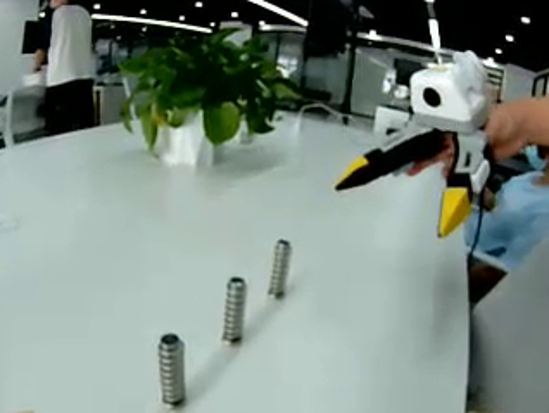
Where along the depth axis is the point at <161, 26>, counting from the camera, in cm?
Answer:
572.3 cm.
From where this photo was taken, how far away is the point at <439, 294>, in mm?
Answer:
394 mm.
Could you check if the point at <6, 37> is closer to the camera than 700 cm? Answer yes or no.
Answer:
Yes.
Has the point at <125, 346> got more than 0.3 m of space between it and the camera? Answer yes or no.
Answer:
No.
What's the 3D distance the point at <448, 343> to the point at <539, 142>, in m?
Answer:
0.253 m.
